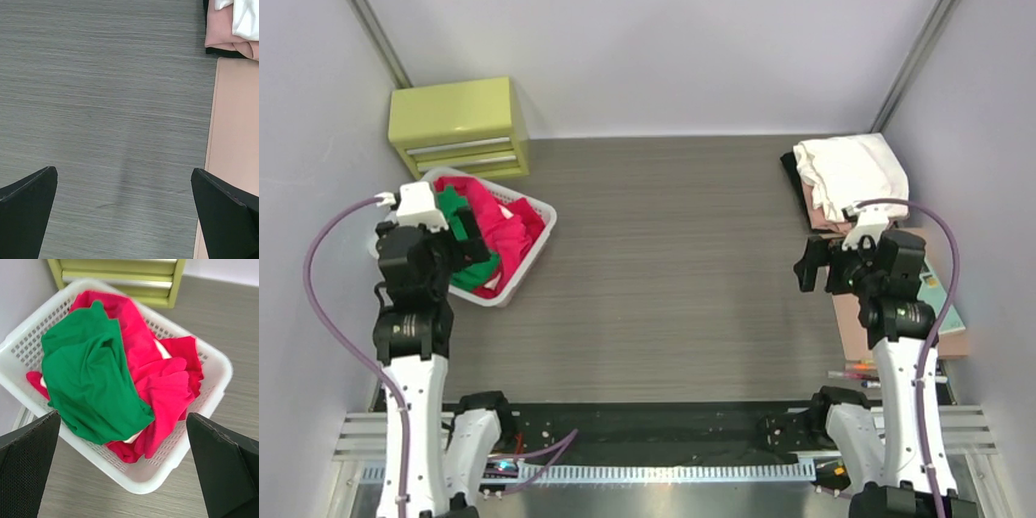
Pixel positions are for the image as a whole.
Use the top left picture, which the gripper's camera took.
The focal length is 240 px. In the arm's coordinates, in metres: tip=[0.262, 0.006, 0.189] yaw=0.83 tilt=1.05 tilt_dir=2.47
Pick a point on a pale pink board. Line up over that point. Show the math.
Pale pink board: pixel (241, 150)
Spot straight below the gripper: (138, 179)
Gap right in the picture ≈ 0.135 m
Gap up in the picture ≈ 0.039 m
Picture right, in the arm's axes = (cos(yaw), sin(yaw)) = (cos(0.83), sin(0.83)) = (0.675, 0.738)
Picture up, in the arm's axes = (-sin(yaw), cos(yaw)) = (-0.738, 0.675)
Move = gap right × picture right + gap up × picture up = 0.135 × (0.675, 0.738) + 0.039 × (-0.738, 0.675) = (0.062, 0.126) m
New position = tip + move = (0.262, 0.006) + (0.062, 0.126) = (0.324, 0.132) m
Distance to move = √(0.062² + 0.126²) = 0.140 m
Lined up before the move (within 0.02 m)? 0.140 ≥ 0.02, so no
